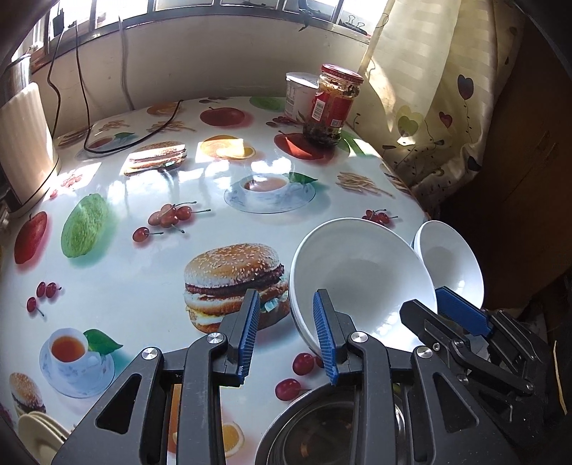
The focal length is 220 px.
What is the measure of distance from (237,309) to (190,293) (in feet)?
0.14

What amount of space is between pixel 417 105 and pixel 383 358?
19.79 inches

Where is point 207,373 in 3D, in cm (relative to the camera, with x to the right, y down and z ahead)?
(-2.5, 4.3, 5.8)

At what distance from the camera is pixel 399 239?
14.7 centimetres

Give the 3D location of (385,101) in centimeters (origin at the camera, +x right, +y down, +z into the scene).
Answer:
(23.0, -31.8, 39.0)

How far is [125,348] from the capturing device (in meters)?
0.13

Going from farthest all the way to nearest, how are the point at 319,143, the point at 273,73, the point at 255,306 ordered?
the point at 273,73, the point at 319,143, the point at 255,306

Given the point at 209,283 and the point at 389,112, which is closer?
the point at 209,283

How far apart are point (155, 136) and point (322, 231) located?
12.30 inches

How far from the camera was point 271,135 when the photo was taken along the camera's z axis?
0.33 meters

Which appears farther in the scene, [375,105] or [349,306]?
[375,105]

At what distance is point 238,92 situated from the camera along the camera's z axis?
0.42 meters

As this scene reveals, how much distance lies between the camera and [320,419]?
12.1 cm

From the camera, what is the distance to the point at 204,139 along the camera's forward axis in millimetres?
291

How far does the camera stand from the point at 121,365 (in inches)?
4.67

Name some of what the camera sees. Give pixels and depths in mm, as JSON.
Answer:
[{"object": "white tub", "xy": [299, 95], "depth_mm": 321}]

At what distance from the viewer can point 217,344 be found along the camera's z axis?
2.87 inches
